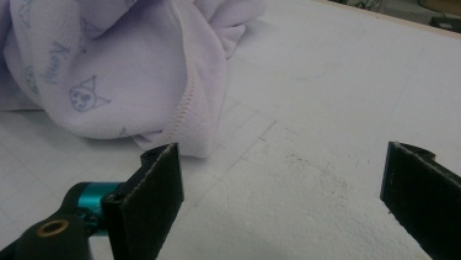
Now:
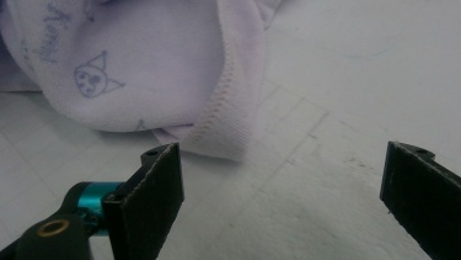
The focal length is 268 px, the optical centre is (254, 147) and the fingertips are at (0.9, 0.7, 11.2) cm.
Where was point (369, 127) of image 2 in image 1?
[307, 131]
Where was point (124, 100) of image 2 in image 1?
[110, 113]
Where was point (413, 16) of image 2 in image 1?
[347, 48]
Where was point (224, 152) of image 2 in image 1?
[188, 149]
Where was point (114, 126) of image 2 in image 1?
[102, 134]
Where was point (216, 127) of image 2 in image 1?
[182, 130]
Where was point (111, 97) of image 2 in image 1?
[99, 111]
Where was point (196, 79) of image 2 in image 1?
[168, 96]
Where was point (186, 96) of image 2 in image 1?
[160, 109]
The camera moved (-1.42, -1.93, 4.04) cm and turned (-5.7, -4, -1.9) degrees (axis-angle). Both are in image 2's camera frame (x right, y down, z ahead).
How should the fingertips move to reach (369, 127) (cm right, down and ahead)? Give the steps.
In image 1: (307, 131)
Lens distortion: small
Without the rotation = (307, 131) rotated by (5.7, 4, 1.9) degrees = (328, 106)
Disparity in x = 328 - 369 = -41 px
Pixels from centre = 328 - 254 = 74 px
Depth = (focal length * move right - pixels from centre * move ahead) / disparity = (268 * (-1.42) - 74 * 4.04) / (-41) = (-380.56 - 298.96) / (-41) = -679.52 / (-41) = 16.6 cm
Right of the camera = (x - centre x) * depth / focal length = (369 - 254) * 16.6 / 268 = 7.1 cm
Down from the camera = (y - centre y) * depth / focal length = (127 - 147) * 16.6 / 268 = -1.2 cm
From the fingertips = (right, down, depth) - fingertips = (7.1, -1.2, 16.6) - (0.9, 0.7, 11.2) = (6.2, -1.9, 5.4) cm
Between the fingers? no
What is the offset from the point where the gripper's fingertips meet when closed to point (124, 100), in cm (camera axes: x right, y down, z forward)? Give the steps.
In image 1: (110, 113)
Lens distortion: small
Without the rotation = (110, 113) rotated by (5.7, 4, 1.9) degrees = (133, 83)
Disparity in y = 83 - 100 = -17 px
Pixels from centre = 83 - 147 = -64 px
Depth = (focal length * move down - pixels from centre * move ahead) / disparity = (268 * (-1.93) - (-64) * 4.04) / (-17) = (-517.24 - (-258.56)) / (-17) = -258.68 / (-17) = 15.2 cm
Right of the camera = (x - centre x) * depth / focal length = (124 - 254) * 15.2 / 268 = -7.4 cm
Down from the camera = (y - centre y) * depth / focal length = (100 - 147) * 15.2 / 268 = -2.7 cm
From the fingertips = (right, down, depth) - fingertips = (-7.4, -2.7, 15.2) - (0.9, 0.7, 11.2) = (-8.3, -3.4, 4.0) cm
Between the fingers? no
